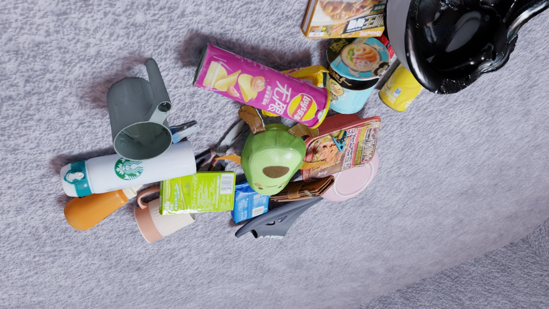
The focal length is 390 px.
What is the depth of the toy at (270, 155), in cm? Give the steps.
Endpoints: (248, 124), (326, 162)
Actual size ≈ 17.2 cm
Size in the image = √((326 - 248)² + (162 - 124)²) = 87 px
Depth = focal length × actual size / size in the image = 390 × 17.2 / 87 = 77.1 cm
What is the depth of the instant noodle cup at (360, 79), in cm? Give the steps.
Endpoints: (355, 37), (355, 113)
Actual size ≈ 13.8 cm
Size in the image = 113 - 37 = 76 px
Depth = focal length × actual size / size in the image = 390 × 13.8 / 76 = 70.8 cm
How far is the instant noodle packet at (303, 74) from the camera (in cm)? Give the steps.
Endpoints: (261, 111), (327, 70)
Actual size ≈ 14.1 cm
Size in the image = √((327 - 261)² + (111 - 70)²) = 78 px
Depth = focal length × actual size / size in the image = 390 × 14.1 / 78 = 70.5 cm
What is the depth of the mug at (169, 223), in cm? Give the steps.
Endpoints: (144, 238), (193, 214)
Actual size ≈ 11.8 cm
Size in the image = √((193 - 144)² + (238 - 214)²) = 55 px
Depth = focal length × actual size / size in the image = 390 × 11.8 / 55 = 83.7 cm
